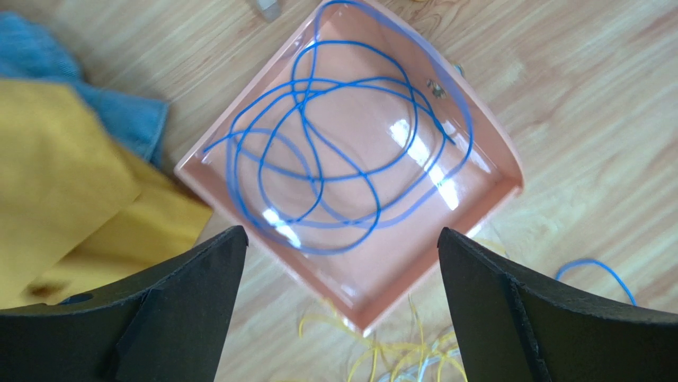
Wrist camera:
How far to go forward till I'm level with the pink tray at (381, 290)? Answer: 0.040 m.
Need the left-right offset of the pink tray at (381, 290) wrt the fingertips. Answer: 0.031 m to the right.
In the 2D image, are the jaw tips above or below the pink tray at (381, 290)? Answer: Above.
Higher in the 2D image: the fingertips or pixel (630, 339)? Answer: The fingertips.
